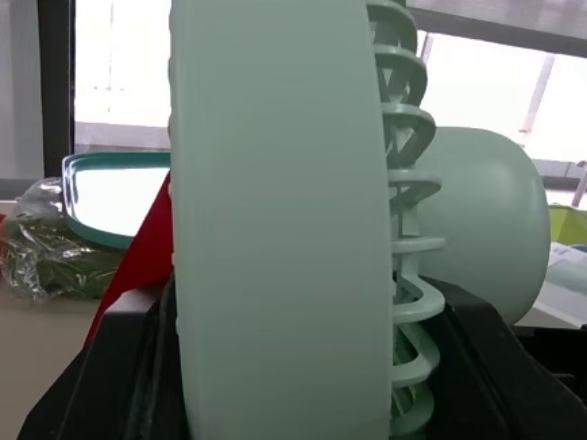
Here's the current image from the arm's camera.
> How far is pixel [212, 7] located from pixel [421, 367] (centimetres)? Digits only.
5.0
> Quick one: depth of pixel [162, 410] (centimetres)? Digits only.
5.8
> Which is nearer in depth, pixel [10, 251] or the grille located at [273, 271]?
grille located at [273, 271]
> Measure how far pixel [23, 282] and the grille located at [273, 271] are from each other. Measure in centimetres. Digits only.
36.4
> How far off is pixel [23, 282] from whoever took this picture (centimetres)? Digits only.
36.4
